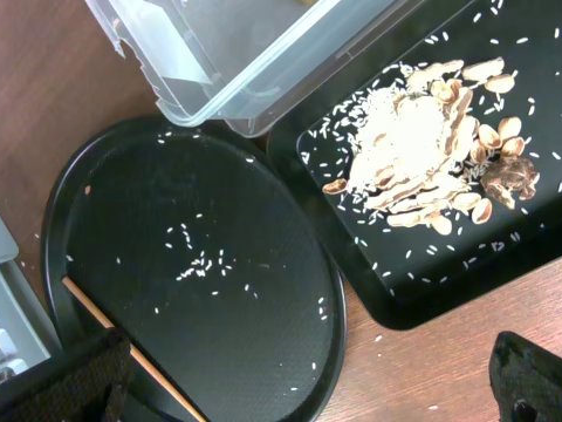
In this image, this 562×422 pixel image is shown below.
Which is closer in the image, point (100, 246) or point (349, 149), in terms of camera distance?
point (349, 149)

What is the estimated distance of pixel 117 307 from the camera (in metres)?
0.45

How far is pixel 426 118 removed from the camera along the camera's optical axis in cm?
27.6

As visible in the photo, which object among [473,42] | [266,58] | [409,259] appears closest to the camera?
[266,58]

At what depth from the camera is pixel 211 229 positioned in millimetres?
377

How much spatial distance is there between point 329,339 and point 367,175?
15.4 centimetres

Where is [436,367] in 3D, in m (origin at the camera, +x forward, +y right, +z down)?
(0.314, 0.133, 0.133)

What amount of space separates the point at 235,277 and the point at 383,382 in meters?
0.17

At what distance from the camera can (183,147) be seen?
0.37 m

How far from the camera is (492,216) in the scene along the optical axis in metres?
0.27

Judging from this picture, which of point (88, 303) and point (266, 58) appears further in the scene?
point (88, 303)

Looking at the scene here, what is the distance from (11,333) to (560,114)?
57.2 cm

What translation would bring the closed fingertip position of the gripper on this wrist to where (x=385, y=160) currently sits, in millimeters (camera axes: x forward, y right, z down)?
(201, 76, -75)

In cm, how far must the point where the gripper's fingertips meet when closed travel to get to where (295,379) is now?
30.2

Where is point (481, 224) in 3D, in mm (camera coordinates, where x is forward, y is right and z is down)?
(278, 153, 10)

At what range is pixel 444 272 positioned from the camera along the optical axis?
0.29 meters

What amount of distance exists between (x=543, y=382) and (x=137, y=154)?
39.2 centimetres

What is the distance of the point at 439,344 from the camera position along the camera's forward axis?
309 mm

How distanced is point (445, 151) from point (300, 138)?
11.9cm

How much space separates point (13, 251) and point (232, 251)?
1.026 feet

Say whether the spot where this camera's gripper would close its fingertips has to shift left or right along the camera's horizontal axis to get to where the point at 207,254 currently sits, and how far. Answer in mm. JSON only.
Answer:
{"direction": "left", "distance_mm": 78}

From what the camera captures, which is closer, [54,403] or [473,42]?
[54,403]

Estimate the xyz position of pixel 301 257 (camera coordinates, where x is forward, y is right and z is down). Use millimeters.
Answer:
(343, 19, 42)

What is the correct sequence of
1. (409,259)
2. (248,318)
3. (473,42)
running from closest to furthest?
(473,42), (409,259), (248,318)

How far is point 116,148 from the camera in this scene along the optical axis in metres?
0.40

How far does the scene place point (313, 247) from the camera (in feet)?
1.10

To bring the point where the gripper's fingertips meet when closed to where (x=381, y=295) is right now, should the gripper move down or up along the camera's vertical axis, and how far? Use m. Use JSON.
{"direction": "down", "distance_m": 0.037}
